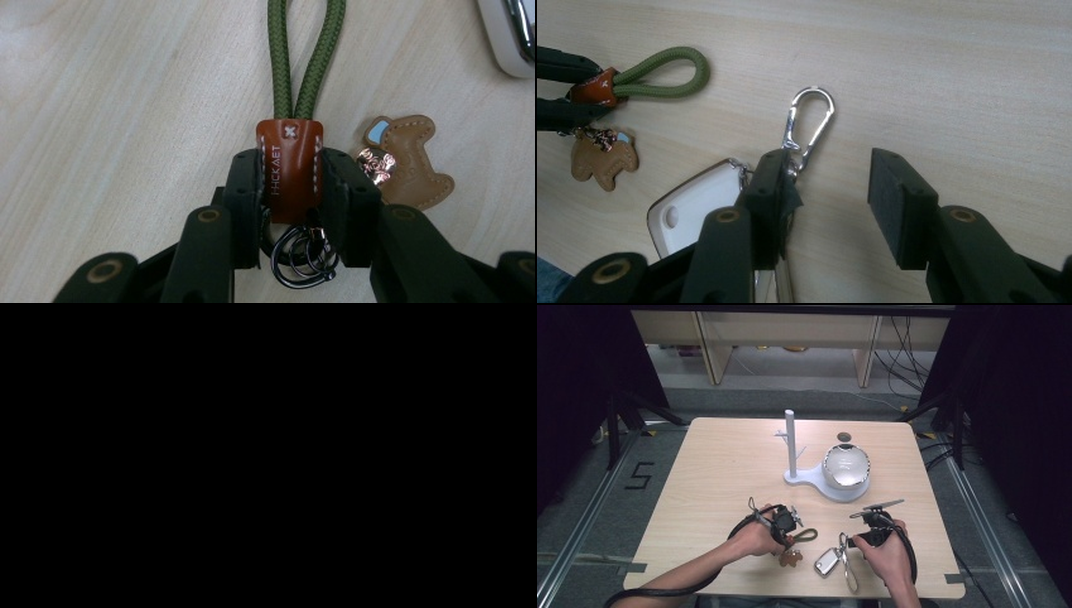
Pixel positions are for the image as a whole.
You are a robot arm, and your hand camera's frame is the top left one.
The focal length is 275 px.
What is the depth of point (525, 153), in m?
0.110
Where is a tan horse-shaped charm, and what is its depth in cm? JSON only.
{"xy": [407, 164], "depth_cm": 10.8}
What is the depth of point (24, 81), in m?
0.117
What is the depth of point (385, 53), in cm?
11.1
